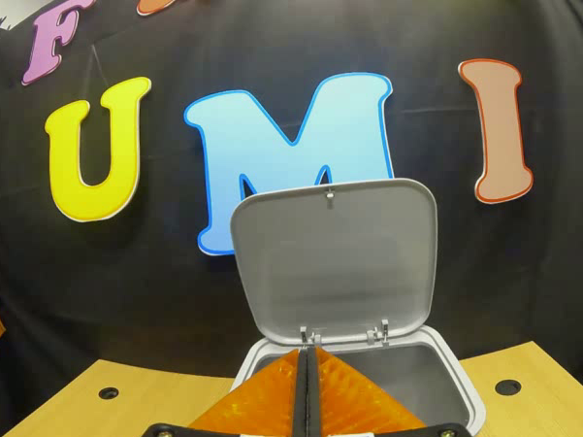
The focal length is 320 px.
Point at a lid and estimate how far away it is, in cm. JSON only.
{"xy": [336, 240], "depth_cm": 27.9}
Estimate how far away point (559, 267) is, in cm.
52.6
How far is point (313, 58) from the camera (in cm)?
44.6
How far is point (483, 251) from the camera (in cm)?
52.3
